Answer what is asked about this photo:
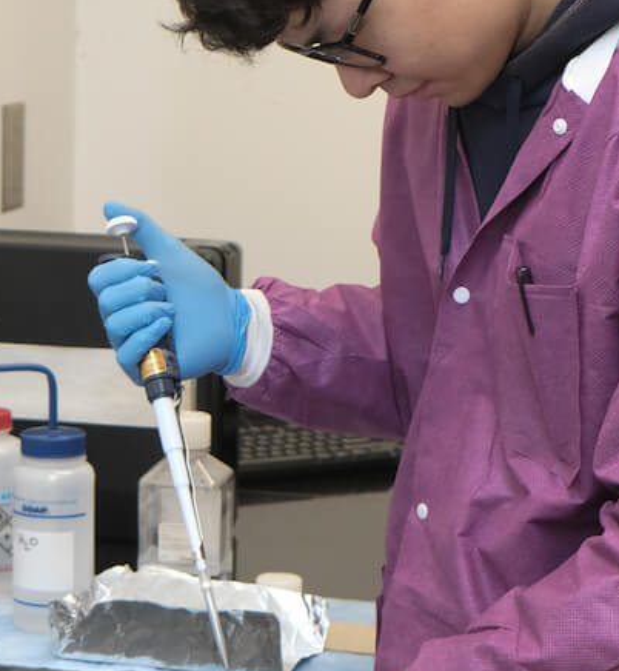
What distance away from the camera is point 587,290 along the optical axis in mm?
986

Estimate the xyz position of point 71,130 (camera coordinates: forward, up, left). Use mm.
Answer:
(2369, 317, 365)

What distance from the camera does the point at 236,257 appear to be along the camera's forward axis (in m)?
1.61

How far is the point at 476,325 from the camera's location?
3.56 feet

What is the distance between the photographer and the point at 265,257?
234 centimetres

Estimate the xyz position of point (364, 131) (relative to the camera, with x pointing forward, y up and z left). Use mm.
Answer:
(2274, 304, -82)

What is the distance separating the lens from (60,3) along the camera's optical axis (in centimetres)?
228

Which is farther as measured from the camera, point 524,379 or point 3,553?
point 3,553

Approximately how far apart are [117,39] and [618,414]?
156cm

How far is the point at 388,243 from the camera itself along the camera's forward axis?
1.28m

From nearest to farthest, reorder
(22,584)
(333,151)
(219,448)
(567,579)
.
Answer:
(567,579) < (22,584) < (219,448) < (333,151)

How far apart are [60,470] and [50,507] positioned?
0.11 ft

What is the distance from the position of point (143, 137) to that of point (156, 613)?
1.23 m

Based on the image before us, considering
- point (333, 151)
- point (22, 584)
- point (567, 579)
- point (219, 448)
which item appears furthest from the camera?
point (333, 151)

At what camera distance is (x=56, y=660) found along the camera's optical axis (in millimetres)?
1263

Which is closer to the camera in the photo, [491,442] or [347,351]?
[491,442]

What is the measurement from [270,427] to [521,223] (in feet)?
3.29

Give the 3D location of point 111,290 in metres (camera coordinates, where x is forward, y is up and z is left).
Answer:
(1.24, 0.04, 0.16)

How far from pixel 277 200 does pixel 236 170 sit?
0.08m

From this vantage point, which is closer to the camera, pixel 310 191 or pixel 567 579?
pixel 567 579

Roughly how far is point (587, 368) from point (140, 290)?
404 mm

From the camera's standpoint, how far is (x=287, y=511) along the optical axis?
1722 mm

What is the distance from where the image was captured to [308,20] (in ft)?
3.44
